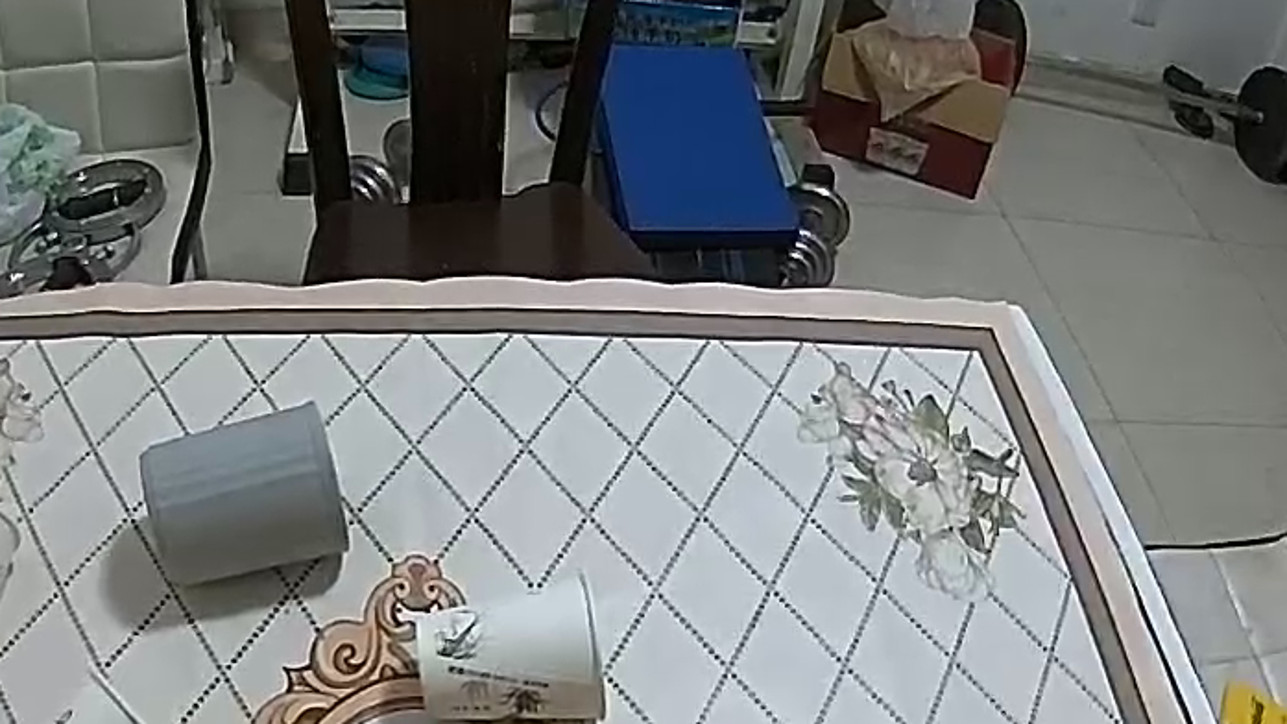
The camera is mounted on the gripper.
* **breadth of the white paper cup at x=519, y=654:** 59 millimetres
